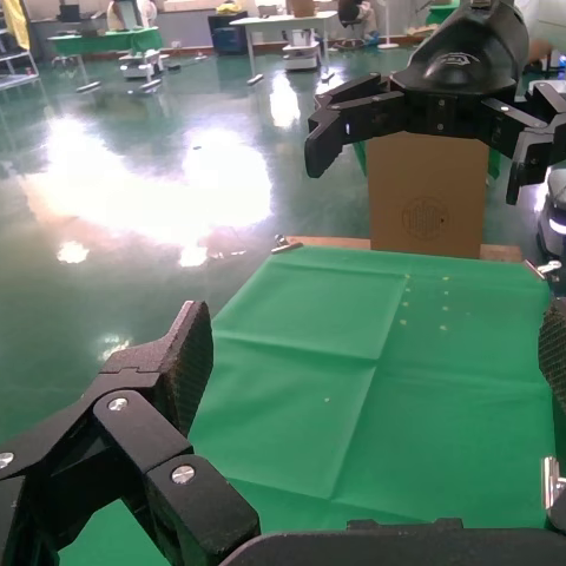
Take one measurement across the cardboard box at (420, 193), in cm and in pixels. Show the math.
True size ≈ 42.5 cm
Opposite edges: (368, 189), (485, 199)
Apparent size = √((485 − 368)² + (199 − 189)²) = 117 px
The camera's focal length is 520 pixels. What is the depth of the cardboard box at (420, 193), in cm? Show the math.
Distance = focal length × true size / apparent size = 520 × 42.5 / 117 = 188.9 cm
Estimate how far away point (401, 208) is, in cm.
190.4
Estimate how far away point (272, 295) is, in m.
0.993
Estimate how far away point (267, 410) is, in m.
0.749
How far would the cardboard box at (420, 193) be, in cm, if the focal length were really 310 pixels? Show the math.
Distance = focal length × true size / apparent size = 310 × 42.5 / 117 = 112.6 cm
